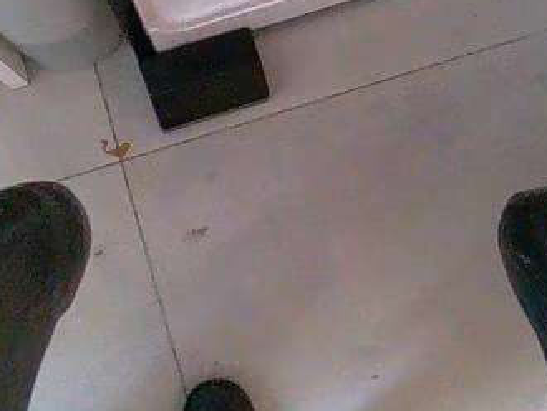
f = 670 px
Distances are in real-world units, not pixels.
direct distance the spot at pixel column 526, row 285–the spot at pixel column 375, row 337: 57.9 cm
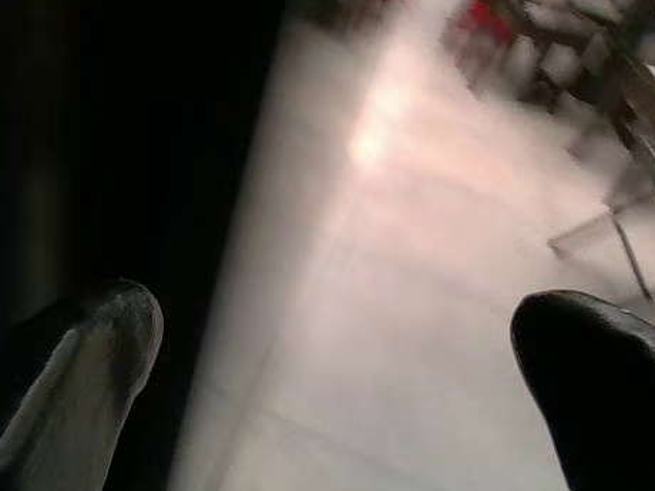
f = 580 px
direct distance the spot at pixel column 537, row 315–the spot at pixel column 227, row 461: 83.5 cm
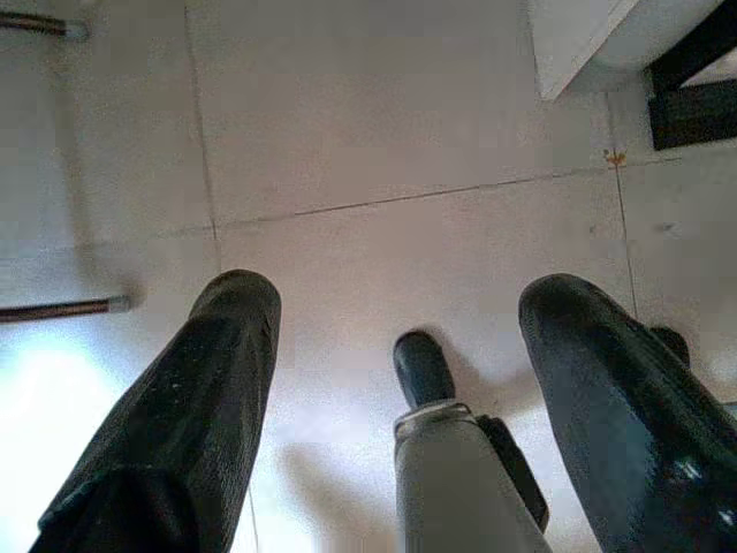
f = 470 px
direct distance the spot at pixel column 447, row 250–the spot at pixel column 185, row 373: 60.4 cm
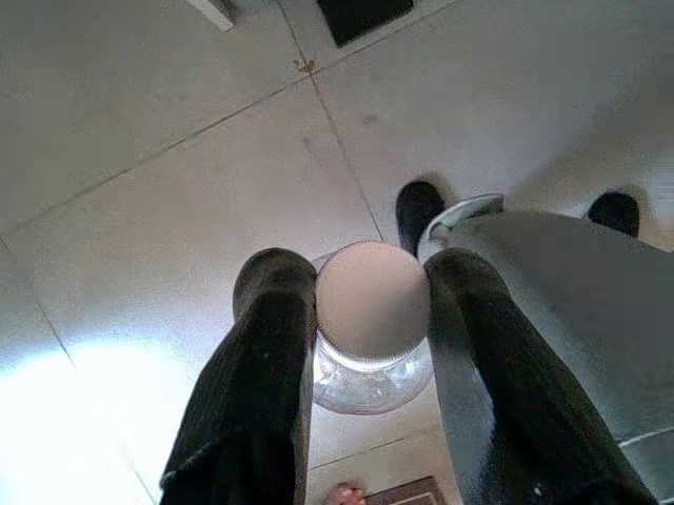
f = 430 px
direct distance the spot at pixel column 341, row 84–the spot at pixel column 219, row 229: 27.8 cm
